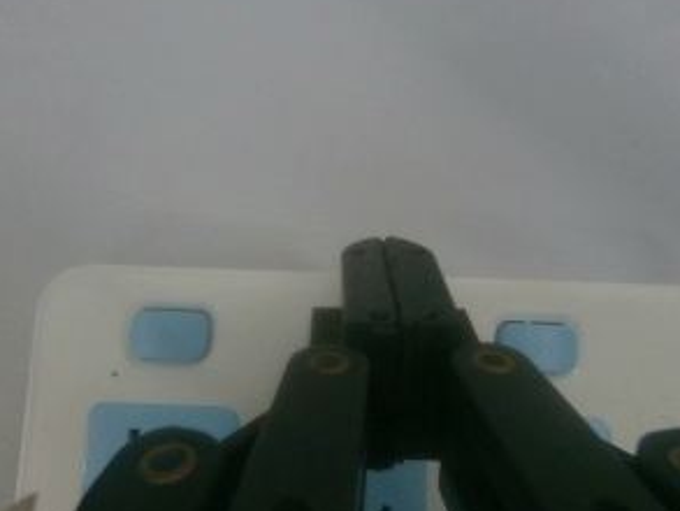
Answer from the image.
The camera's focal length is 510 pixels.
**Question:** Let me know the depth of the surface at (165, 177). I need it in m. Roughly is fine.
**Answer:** 0.15 meters.

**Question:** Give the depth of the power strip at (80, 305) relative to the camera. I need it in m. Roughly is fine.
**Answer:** 0.12 meters.

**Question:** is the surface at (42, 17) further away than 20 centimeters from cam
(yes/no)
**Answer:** No.

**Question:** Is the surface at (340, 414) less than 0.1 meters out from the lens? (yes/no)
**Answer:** Yes.

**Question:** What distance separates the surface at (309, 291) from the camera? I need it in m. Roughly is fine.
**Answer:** 0.12 meters.

